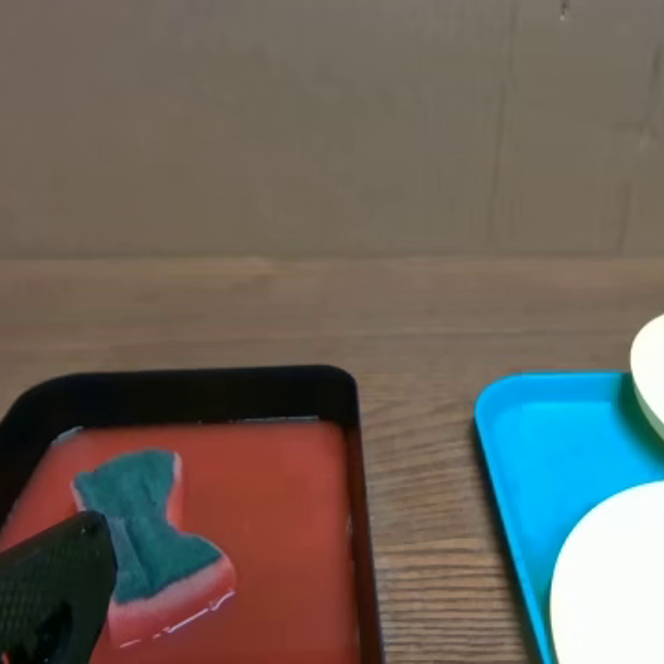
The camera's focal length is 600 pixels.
L/R offset to the tray at 574,449 (cm): right 10.3
the tray at 574,449 distance along gripper axis (cm): 22.7
